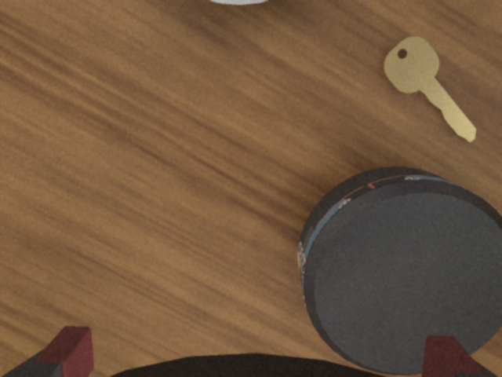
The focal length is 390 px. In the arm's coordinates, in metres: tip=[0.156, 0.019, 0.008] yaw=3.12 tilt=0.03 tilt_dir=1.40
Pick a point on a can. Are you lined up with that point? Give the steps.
Can: pixel (401, 268)
Where the gripper would land: (259, 235)
Offset right in the picture ≈ 0.055 m
Offset up in the picture ≈ 0.001 m
Picture right, in the arm's axes = (cos(yaw), sin(yaw)) = (cos(3.12), sin(3.12)) = (-1.000, 0.022)
Picture up, in the arm's axes = (-sin(yaw), cos(yaw)) = (-0.022, -1.000)
Move = offset right · picture right + offset up · picture up = 0.055 · (-1.000, 0.022) + 0.001 · (-0.022, -1.000) = (-0.055, 0.000) m
New position = tip + move = (0.156, 0.019) + (-0.055, 0.000) = (0.101, 0.019) m
Distance to move = √((-0.055)² + 0.000²) = 0.055 m
Lined up (within 0.02 m)? 0.055 ≥ 0.02, so no
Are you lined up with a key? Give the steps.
Key: pixel (423, 81)
Where the gripper would land: (259, 235)
Offset right in the picture ≈ 0.068 m
Offset up in the picture ≈ 0.071 m
Picture right, in the arm's axes = (cos(yaw), sin(yaw)) = (cos(3.12), sin(3.12)) = (-1.000, 0.022)
Picture up, in the arm's axes = (-sin(yaw), cos(yaw)) = (-0.022, -1.000)
Move = offset right · picture right + offset up · picture up = 0.068 · (-1.000, 0.022) + 0.071 · (-0.022, -1.000) = (-0.070, -0.070) m
New position = tip + move = (0.156, 0.019) + (-0.070, -0.070) = (0.086, -0.051) m
Distance to move = √((-0.070)² + (-0.070)²) = 0.099 m
Lined up (within 0.02 m)? 0.099 ≥ 0.02, so no
